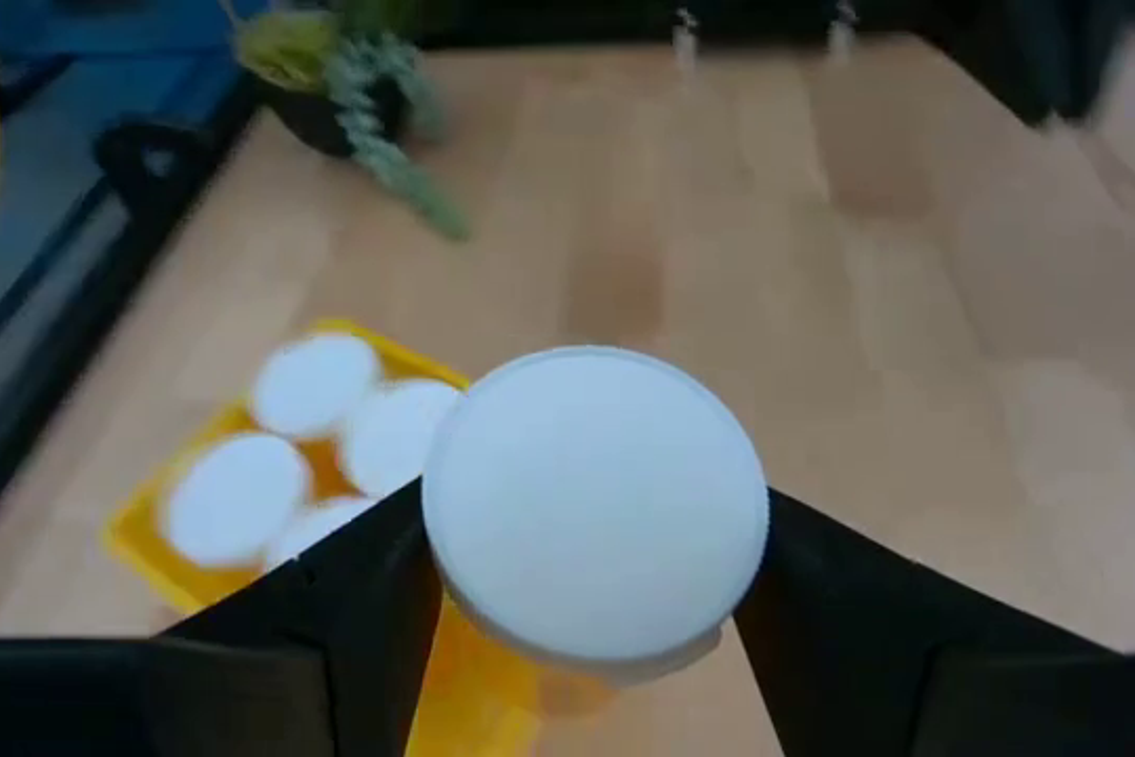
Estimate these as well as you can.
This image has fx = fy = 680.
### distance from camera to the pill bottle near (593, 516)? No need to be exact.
8 centimeters or so.

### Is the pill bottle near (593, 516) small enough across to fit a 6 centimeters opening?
yes

